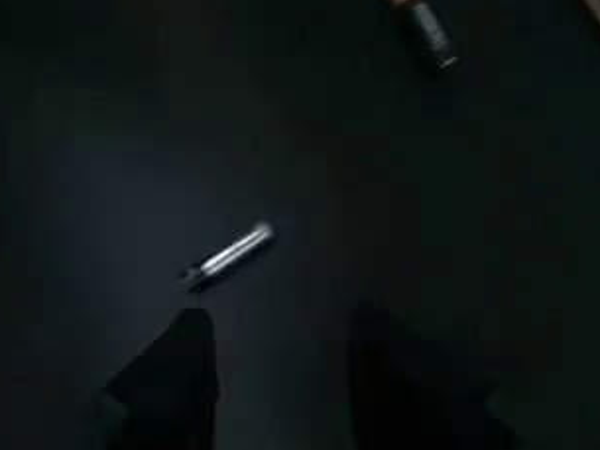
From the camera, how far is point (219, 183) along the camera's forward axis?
0.282 meters

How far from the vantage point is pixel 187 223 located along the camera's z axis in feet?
0.918

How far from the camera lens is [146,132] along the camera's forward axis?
290mm

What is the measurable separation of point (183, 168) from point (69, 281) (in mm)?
73

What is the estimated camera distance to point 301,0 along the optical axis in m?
0.294

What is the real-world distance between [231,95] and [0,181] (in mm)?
119

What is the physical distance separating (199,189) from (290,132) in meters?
0.047

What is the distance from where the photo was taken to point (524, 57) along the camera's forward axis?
0.915 ft

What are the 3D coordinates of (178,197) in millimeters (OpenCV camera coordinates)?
(-55, -12, 283)

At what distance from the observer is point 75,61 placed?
30.1cm

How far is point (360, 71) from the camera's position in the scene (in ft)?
0.935

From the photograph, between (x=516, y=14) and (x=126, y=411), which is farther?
(x=516, y=14)

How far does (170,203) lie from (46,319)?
0.078 m

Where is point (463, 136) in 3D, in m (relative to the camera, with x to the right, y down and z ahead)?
(0.066, -0.036, 0.275)

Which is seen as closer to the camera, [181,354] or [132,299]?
[181,354]

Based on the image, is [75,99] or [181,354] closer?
[181,354]

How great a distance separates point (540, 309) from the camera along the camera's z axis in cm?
26.0

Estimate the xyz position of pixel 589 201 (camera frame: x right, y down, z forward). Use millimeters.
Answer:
(110, -9, 266)

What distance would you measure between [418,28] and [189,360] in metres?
0.228

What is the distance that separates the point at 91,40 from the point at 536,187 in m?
0.211

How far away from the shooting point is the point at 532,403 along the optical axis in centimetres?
25.4
